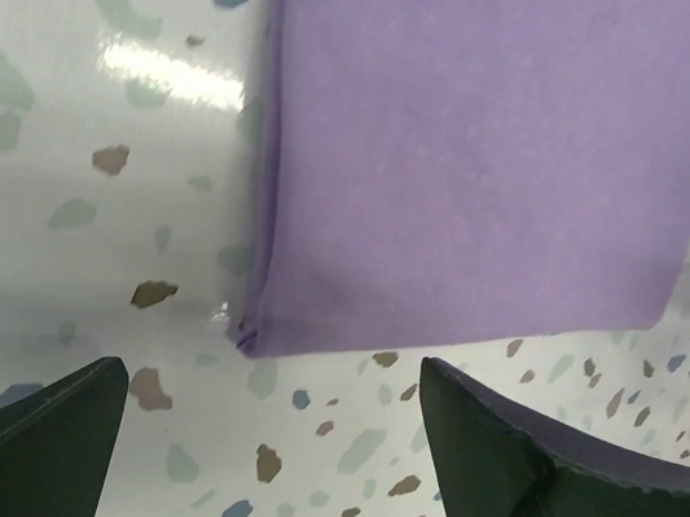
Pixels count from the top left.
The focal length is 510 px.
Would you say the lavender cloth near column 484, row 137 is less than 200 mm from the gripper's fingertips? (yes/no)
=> Yes.
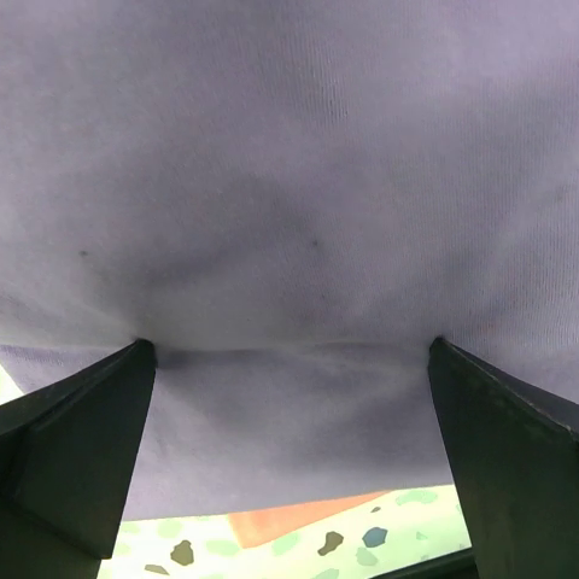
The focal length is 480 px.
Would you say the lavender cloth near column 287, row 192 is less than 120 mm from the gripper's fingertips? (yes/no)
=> Yes.
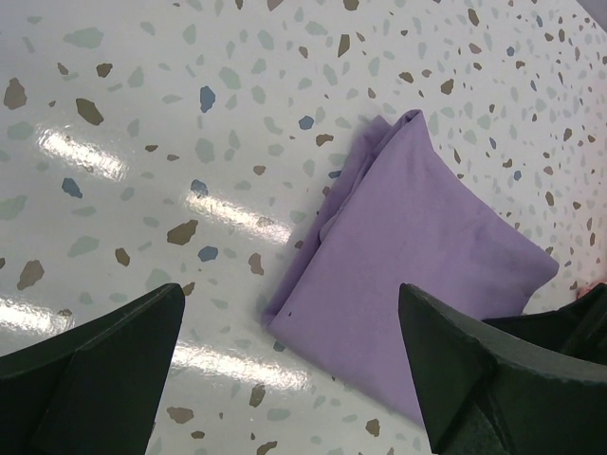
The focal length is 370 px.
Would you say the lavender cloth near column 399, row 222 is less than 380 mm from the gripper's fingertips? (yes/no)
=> Yes.
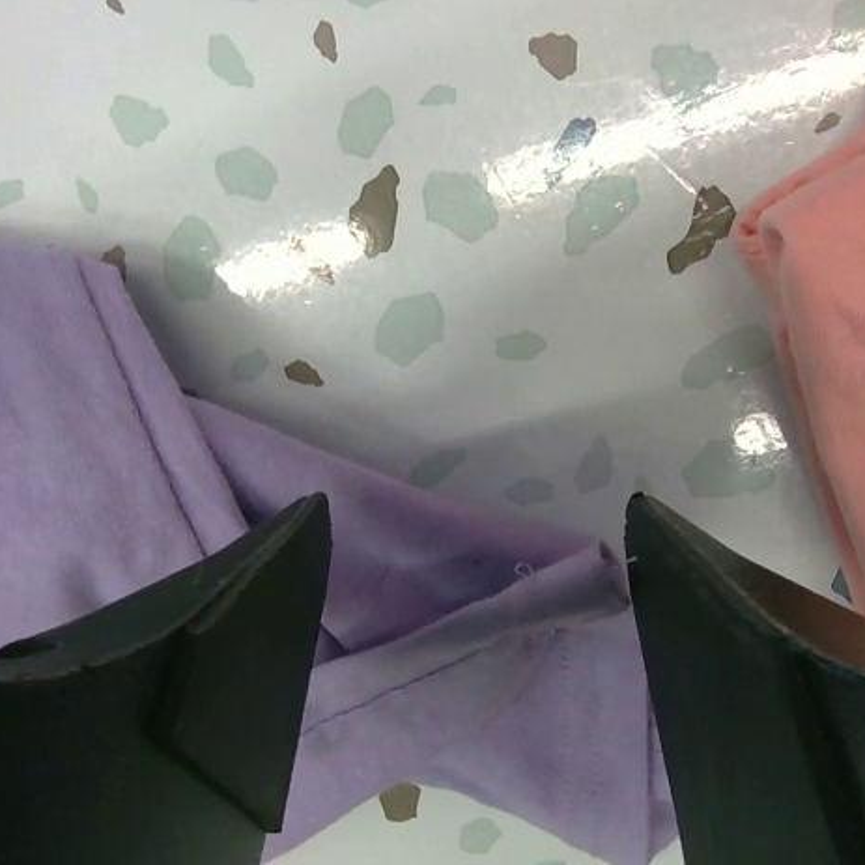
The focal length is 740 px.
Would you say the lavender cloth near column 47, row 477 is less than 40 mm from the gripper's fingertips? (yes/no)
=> No.
